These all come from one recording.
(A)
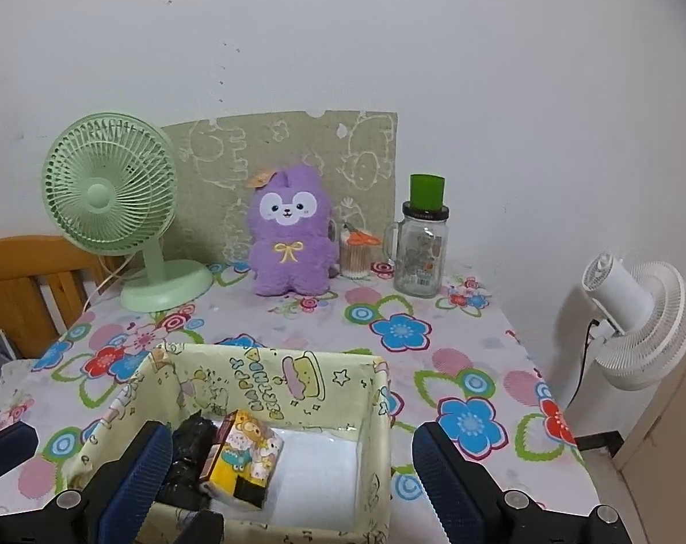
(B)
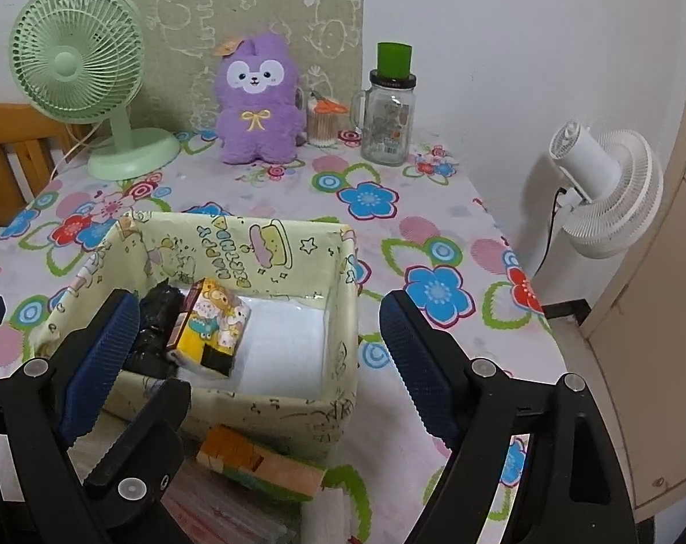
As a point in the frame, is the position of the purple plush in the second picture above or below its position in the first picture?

above

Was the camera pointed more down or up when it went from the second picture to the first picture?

up

